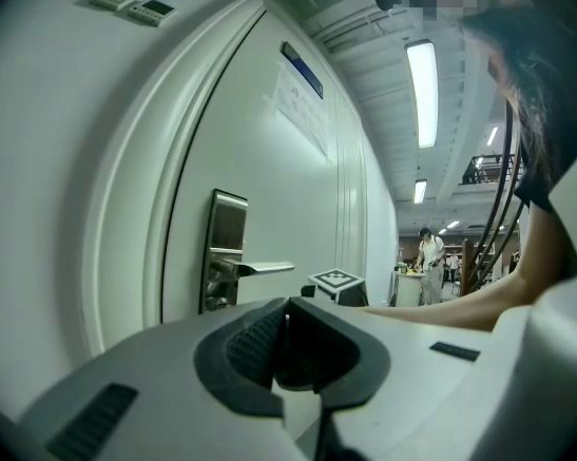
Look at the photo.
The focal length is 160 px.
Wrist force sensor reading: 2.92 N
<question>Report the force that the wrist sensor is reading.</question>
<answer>The wrist sensor reads 2.92 N.</answer>
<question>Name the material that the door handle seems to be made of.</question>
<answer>Shiny metal</answer>
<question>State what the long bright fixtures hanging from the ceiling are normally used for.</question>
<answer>Lighting the room</answer>
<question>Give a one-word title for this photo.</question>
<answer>Doorway</answer>
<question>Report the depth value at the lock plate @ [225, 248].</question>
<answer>10.3 inches</answer>
